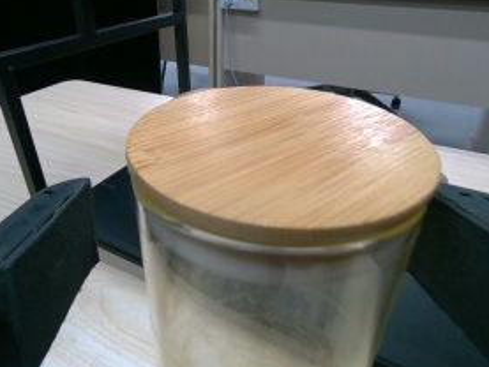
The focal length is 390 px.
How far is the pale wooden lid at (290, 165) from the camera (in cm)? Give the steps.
Real span ≈ 6.1 cm
Edge pixels: (129, 165), (438, 165)
Span in pixels = 438 - 129 = 309 px
Distance from the camera = focal length × real span / span in pixels = 390 × 6.1 / 309 = 7.7 cm
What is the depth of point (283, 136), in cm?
7.6
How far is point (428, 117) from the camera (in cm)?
209.6
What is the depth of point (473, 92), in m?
1.395
